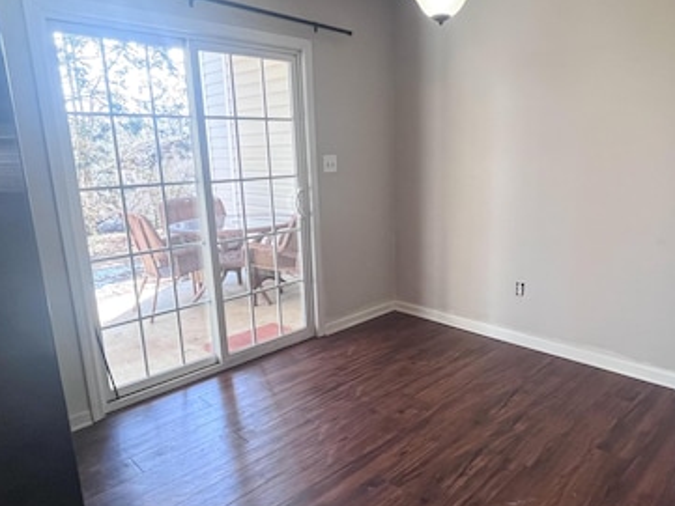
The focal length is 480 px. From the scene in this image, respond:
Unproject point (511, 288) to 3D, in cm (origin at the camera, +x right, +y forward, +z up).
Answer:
(128, 340, -26)

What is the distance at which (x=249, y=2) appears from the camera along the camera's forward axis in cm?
298

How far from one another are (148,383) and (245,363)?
0.63m

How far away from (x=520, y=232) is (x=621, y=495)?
1.81m

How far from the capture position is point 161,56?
9.02ft

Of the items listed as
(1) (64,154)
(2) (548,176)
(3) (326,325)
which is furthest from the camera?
(3) (326,325)

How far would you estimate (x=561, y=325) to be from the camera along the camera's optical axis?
314cm

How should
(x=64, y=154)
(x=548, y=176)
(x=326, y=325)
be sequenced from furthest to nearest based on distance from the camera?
1. (x=326, y=325)
2. (x=548, y=176)
3. (x=64, y=154)

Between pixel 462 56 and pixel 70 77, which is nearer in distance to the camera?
pixel 70 77

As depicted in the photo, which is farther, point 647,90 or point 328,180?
point 328,180

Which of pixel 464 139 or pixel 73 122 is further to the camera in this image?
pixel 464 139

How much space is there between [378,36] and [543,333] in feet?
8.33

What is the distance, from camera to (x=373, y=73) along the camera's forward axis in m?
3.72

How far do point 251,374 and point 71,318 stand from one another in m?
1.09

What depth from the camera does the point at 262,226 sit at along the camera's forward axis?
132 inches

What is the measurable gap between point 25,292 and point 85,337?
1097mm

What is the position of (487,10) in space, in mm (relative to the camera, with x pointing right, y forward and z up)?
(1020, 3181, 1625)

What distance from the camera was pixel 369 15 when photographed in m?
3.61

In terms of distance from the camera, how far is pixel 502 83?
3.20m

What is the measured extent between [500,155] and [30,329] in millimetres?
2870

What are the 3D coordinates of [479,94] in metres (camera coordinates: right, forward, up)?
(1.02, 3.33, 1.11)

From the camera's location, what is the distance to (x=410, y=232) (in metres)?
4.03

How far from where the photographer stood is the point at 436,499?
1914mm
